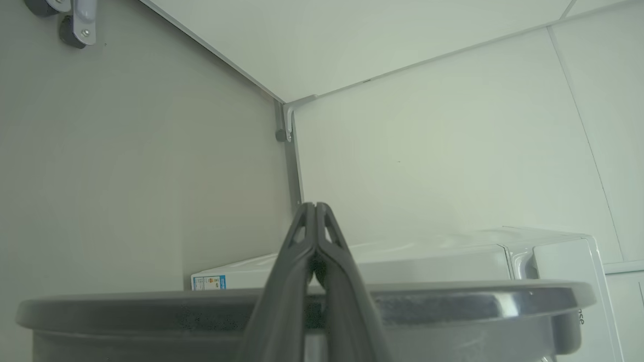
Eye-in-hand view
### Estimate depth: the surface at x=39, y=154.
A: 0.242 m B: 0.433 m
B

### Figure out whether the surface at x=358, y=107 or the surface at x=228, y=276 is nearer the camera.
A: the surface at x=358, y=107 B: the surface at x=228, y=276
B

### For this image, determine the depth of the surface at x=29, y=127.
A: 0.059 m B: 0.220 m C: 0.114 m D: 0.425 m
D

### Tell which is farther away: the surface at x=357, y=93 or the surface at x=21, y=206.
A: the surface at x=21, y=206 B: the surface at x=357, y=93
B

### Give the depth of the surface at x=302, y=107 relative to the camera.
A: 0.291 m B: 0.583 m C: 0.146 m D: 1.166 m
D

